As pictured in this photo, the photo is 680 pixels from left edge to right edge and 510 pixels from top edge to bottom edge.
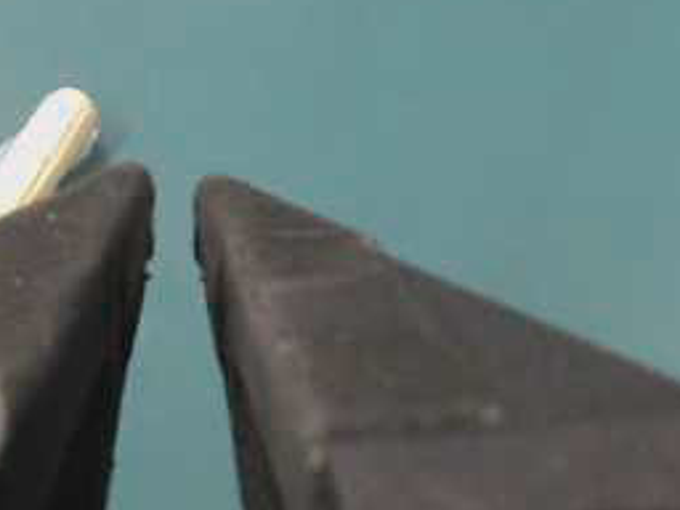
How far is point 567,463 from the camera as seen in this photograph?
0.279 ft

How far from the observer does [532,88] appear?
0.885ft

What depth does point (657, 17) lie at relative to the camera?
0.285m

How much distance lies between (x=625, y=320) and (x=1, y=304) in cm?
15.9

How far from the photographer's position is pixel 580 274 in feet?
0.829

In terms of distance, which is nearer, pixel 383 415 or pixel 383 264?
pixel 383 415

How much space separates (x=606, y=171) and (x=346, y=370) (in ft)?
0.563

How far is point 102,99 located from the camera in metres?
0.247

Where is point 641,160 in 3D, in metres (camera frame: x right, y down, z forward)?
(0.046, -0.015, 0.267)

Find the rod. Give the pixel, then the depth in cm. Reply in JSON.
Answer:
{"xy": [38, 152], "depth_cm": 23.2}

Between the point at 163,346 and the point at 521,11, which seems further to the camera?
the point at 521,11

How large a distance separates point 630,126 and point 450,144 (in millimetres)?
31

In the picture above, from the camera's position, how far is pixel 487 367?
99mm

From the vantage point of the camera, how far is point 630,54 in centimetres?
27.9

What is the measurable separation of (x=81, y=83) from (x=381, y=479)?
172 millimetres

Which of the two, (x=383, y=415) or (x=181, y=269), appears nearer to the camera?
(x=383, y=415)

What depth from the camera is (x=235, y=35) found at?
26.0 cm

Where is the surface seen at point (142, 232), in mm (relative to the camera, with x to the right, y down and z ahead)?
(-15, -2, 130)
